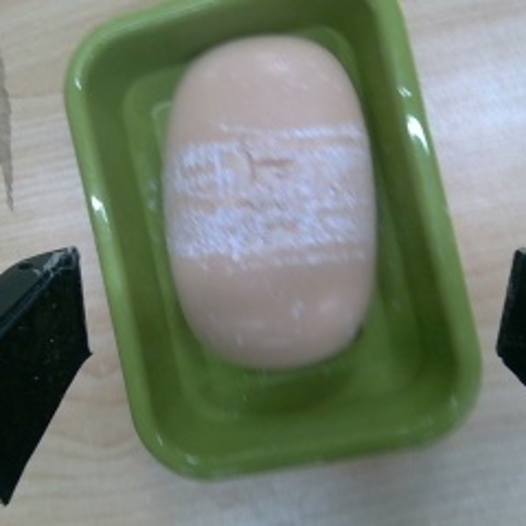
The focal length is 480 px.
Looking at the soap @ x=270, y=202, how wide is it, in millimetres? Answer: 54 mm
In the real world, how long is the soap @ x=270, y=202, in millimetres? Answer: 88 mm
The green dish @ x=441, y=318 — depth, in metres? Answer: 0.122 m
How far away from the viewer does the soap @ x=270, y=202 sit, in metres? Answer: 0.118 m
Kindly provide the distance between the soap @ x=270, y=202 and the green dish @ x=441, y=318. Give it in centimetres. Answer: 5.3 cm
